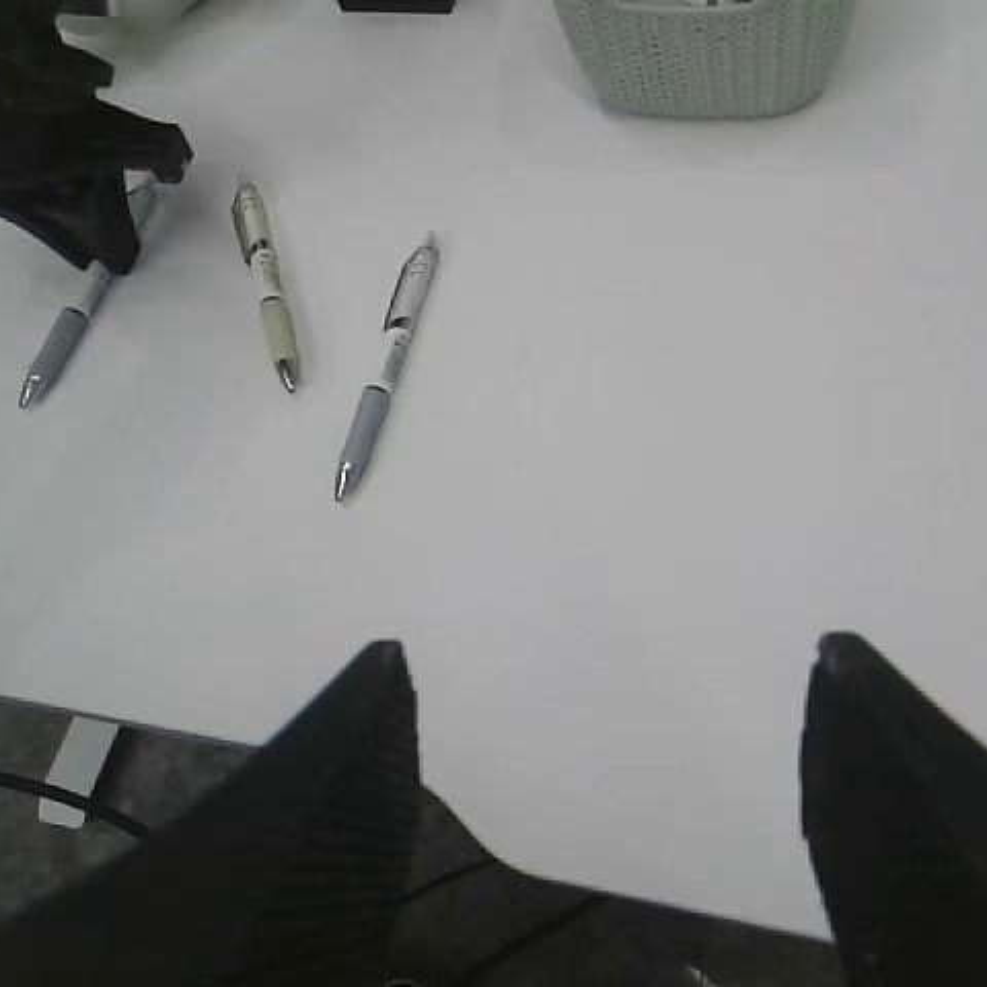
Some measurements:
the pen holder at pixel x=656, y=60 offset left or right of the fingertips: 34 mm right
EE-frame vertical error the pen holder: 44 mm up
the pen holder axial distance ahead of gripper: 418 mm
